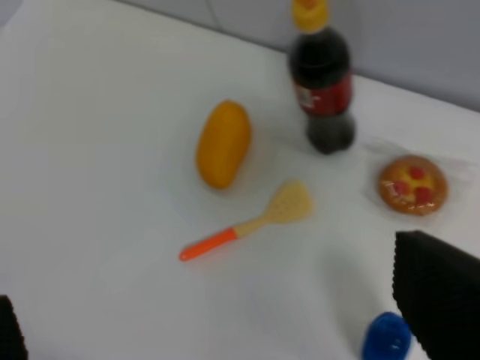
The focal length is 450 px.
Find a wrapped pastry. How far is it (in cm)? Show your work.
Location: (412, 184)
Edges: (408, 214), (417, 156)
Size in the image = sqrt((417 - 408)^2 + (214 - 156)^2) = 59 px
Physical size: about 7.0 cm
Distance from the camera = focal length * physical size / size in the image = 450 * 7.0 / 59 = 53.4 cm
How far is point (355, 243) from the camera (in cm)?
51.0
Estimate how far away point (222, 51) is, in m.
0.665
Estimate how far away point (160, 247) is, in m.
0.588
